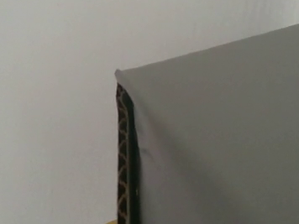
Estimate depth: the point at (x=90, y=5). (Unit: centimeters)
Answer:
22.0 centimeters
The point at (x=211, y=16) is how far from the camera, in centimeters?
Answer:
21.5 centimeters
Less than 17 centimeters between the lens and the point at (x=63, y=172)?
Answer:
no
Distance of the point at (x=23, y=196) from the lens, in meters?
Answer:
0.241 meters
